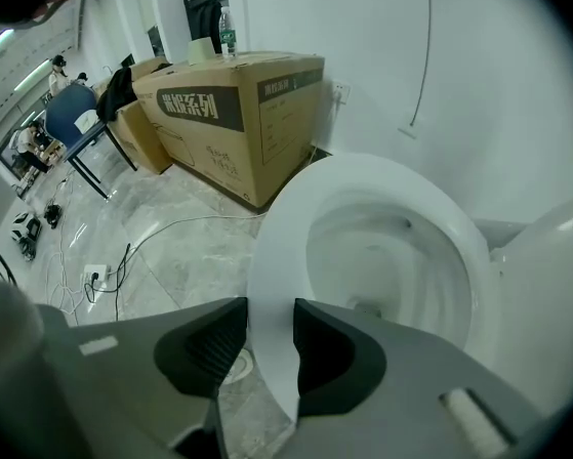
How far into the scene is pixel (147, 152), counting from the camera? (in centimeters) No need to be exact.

63

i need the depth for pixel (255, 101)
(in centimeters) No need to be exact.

29

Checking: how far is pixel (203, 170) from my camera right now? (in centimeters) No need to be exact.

66

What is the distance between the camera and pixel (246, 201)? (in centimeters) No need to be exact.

65

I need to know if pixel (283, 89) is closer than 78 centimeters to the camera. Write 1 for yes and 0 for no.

1

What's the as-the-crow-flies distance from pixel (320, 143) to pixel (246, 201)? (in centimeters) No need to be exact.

53

